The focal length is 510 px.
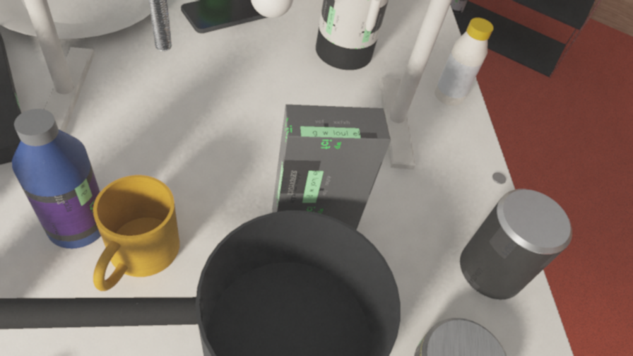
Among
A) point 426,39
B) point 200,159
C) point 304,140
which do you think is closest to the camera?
point 304,140

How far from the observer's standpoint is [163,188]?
1.638ft

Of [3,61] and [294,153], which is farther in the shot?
[3,61]

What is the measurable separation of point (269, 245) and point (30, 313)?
0.707ft

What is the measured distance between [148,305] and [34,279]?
0.18m

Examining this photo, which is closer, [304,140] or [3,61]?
[304,140]

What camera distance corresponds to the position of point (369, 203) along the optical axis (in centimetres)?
61.3

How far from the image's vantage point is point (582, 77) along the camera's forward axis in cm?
233.2

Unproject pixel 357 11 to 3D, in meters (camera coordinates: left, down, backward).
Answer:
(-0.053, -0.219, -0.675)

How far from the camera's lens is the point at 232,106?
26.68 inches

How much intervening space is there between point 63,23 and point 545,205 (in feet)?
2.19

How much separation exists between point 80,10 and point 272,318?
540 millimetres

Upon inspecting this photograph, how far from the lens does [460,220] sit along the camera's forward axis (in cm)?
61.6

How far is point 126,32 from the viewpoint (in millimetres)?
737

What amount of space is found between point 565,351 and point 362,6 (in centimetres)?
46.9

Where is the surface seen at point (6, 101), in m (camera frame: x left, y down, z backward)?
(0.359, -0.089, -0.596)

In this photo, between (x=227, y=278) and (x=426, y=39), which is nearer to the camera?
(x=227, y=278)

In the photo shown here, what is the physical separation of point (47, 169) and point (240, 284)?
208mm

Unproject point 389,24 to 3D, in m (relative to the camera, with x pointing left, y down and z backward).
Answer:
(-0.119, -0.251, -0.839)

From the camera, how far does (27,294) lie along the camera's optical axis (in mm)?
490

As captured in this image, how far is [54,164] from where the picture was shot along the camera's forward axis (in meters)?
0.44

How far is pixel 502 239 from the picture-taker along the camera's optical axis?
0.49 m

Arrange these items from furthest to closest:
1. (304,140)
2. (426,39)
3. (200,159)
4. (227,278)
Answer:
(200,159), (426,39), (227,278), (304,140)
